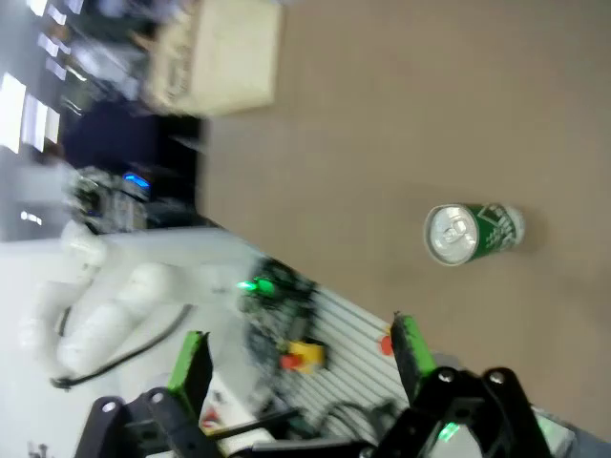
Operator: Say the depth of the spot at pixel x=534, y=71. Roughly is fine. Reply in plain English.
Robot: The spot at pixel x=534, y=71 is at a depth of 11in.
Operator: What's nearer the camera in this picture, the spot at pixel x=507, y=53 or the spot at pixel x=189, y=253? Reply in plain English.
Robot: When the spot at pixel x=507, y=53 and the spot at pixel x=189, y=253 are compared by distance to the camera, the closer is the spot at pixel x=507, y=53.
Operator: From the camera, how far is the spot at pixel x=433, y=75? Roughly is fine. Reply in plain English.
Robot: The camera is separated from the spot at pixel x=433, y=75 by 16in.
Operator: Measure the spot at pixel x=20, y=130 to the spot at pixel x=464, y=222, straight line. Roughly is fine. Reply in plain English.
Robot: The distance from the spot at pixel x=20, y=130 to the spot at pixel x=464, y=222 is 216in.
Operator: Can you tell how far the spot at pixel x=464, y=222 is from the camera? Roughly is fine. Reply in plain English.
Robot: From where the picture was taken, the spot at pixel x=464, y=222 is about 10in away.
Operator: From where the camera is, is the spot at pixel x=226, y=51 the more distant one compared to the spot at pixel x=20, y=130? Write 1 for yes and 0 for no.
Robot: 0
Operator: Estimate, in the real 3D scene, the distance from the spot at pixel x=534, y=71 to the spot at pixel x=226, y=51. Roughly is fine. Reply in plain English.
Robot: The distance separating the spot at pixel x=534, y=71 and the spot at pixel x=226, y=51 is roughly 22in.
